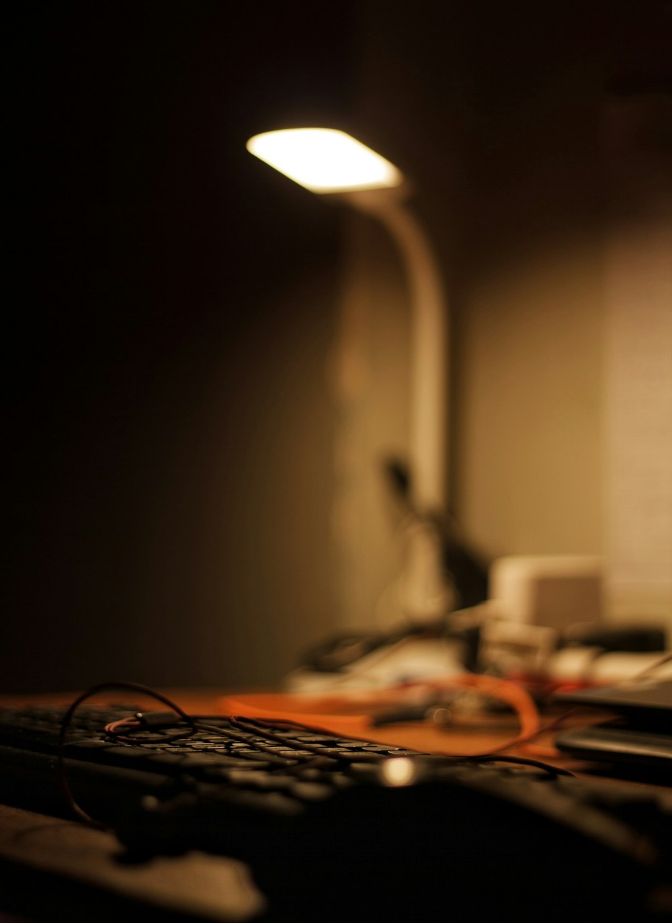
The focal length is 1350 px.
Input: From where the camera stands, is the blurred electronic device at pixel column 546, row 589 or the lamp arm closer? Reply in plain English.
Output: Comparing how far the blurred electronic device at pixel column 546, row 589 and the lamp arm are from the camera, the nearer is the blurred electronic device.
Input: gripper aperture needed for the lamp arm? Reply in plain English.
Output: Edge to edge, the lamp arm spans 1.2 inches.
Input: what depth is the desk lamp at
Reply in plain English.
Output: The camera sees the desk lamp at a depth of 43.7 inches.
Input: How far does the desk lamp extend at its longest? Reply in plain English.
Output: Physically, the desk lamp is about 15.6 inches in length.
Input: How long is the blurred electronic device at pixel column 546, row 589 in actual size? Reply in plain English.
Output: In real life, the blurred electronic device at pixel column 546, row 589 is about 3.1 inches long.
